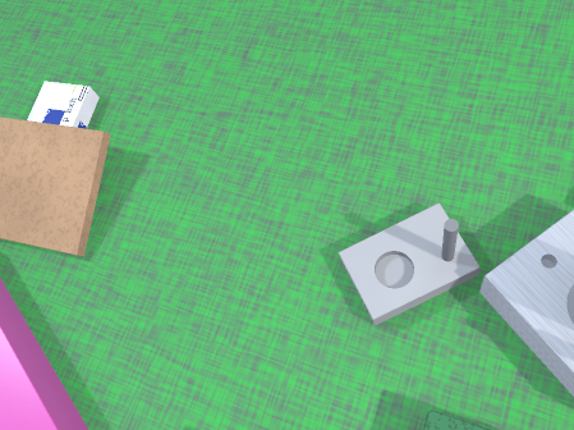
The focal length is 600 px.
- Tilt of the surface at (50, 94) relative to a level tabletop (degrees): 0°
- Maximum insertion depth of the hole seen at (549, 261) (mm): 9 millimetres
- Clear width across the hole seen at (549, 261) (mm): 8 millimetres
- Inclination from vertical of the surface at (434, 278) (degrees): 90°
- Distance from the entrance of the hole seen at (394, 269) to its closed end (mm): 7 millimetres
